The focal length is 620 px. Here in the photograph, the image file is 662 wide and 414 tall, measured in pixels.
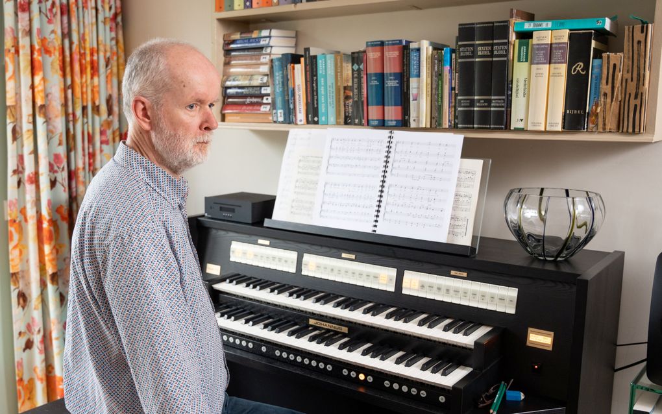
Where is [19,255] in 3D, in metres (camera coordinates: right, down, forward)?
(-1.38, 0.22, 2.76)

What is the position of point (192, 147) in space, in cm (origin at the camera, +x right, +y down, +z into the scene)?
(-32, -14, 145)

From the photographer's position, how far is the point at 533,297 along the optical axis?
5.87ft

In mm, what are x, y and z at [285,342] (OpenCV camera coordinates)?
(-144, 426, 1966)

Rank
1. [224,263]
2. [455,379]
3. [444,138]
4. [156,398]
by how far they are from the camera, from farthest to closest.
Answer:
[224,263]
[444,138]
[455,379]
[156,398]

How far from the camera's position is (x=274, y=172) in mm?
2799

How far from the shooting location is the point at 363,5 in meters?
2.20

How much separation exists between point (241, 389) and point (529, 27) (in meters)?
1.76

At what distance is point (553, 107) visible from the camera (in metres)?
1.83

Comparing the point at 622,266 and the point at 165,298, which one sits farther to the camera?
the point at 622,266

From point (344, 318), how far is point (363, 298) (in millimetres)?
137

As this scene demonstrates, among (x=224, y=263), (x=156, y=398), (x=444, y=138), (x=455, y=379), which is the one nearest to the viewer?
(x=156, y=398)

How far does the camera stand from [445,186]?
195cm

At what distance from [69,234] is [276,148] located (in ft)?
3.49

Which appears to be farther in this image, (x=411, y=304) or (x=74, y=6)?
(x=74, y=6)

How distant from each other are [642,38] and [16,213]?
2.50m

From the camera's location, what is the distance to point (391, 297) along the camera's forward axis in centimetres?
204

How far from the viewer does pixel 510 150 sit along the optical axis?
2.21 m

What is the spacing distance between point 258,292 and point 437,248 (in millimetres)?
666

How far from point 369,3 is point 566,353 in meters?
1.29

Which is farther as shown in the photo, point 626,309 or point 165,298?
point 626,309

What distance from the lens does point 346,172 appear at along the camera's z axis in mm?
2152

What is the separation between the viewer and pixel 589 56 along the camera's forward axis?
5.77ft
